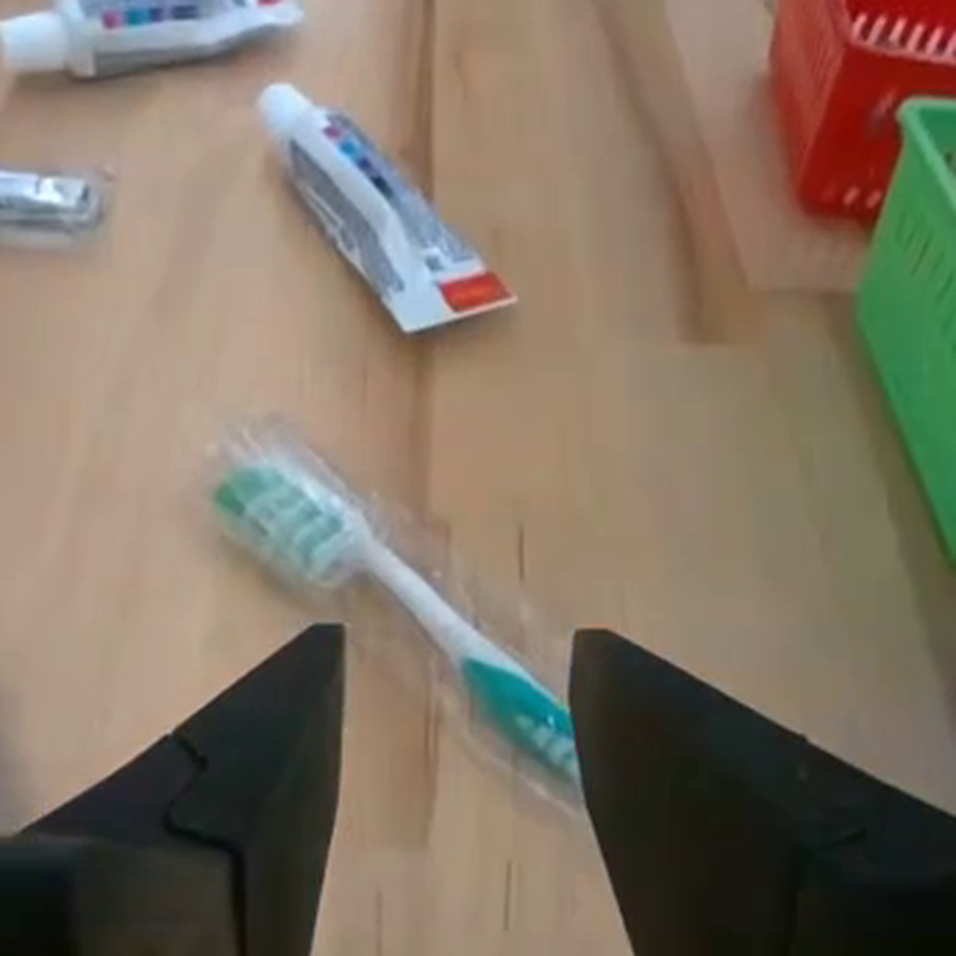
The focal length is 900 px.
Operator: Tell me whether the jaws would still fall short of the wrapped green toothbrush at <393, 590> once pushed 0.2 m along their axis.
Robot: nope
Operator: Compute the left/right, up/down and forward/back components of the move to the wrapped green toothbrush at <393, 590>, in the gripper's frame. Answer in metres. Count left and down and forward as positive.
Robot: (0.010, 0.028, 0.078)
